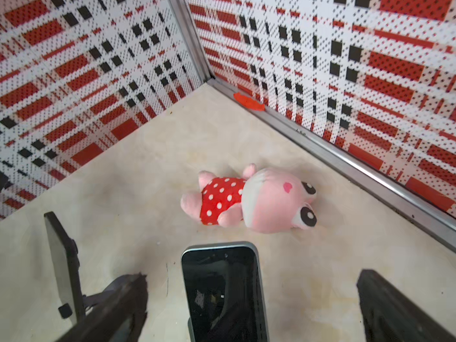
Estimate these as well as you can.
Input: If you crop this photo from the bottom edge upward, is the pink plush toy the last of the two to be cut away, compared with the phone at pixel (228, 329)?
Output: Yes.
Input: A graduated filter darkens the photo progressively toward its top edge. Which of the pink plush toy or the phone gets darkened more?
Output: The pink plush toy.
